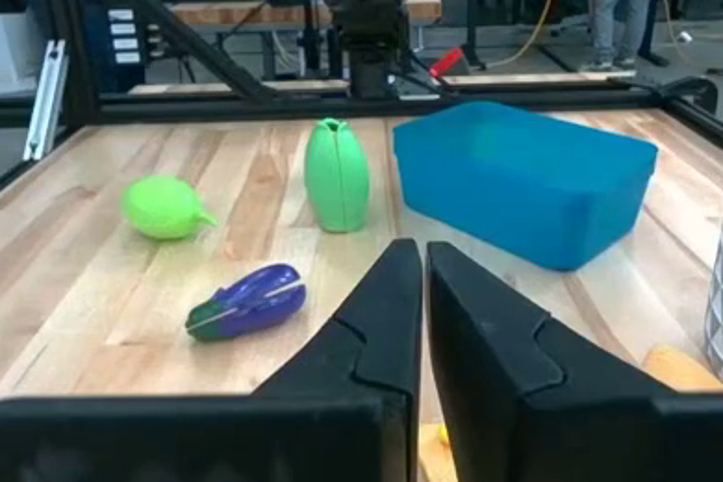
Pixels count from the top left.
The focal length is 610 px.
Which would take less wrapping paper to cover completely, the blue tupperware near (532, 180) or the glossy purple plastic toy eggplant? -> The glossy purple plastic toy eggplant
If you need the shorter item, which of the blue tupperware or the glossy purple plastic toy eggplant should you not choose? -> The blue tupperware
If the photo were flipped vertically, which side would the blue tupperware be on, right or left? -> Right
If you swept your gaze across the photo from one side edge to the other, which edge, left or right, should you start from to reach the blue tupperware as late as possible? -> Left
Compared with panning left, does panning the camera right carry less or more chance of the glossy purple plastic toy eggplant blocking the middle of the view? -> Less
